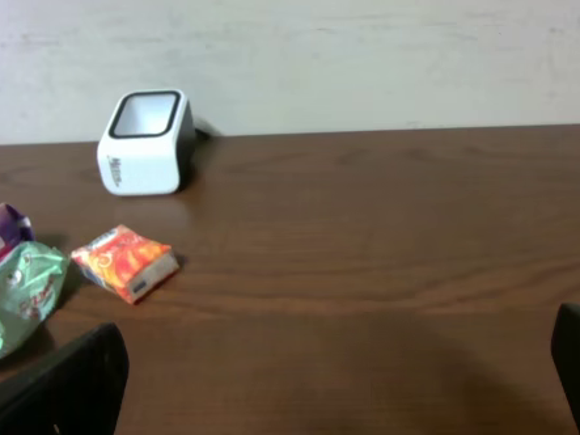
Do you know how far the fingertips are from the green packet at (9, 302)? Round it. Around 31 cm to the green packet at (9, 302).
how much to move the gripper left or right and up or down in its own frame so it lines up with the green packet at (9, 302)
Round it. Move the gripper 23 cm left and 12 cm down.
